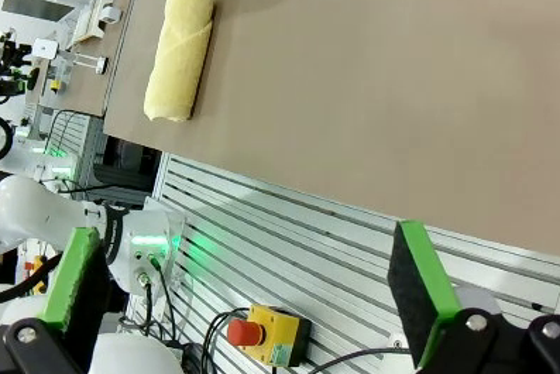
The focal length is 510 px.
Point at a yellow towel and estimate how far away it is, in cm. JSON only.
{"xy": [174, 81], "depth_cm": 77.9}
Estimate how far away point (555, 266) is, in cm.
39.7
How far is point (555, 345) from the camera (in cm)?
8.4
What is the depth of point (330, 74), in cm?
53.8
